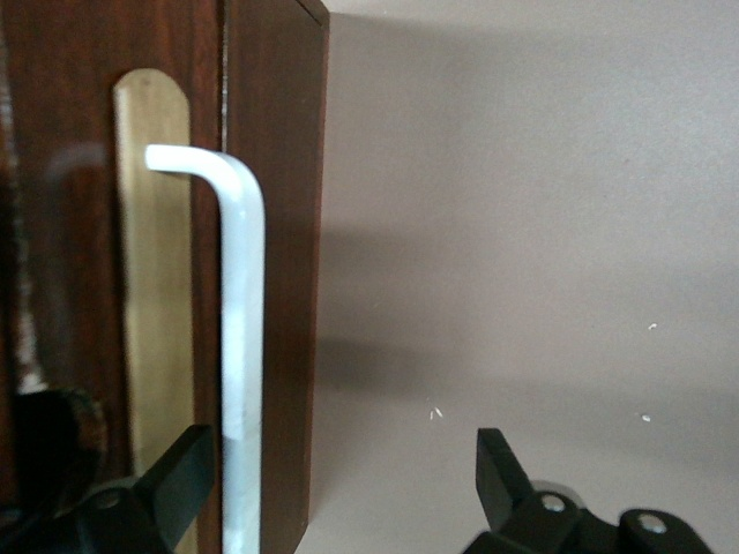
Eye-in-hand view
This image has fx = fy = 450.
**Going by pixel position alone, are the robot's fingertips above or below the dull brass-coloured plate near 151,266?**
below

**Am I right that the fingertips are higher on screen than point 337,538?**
yes

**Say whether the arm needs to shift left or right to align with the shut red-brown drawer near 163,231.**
left

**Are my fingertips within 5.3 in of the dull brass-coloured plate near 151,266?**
yes

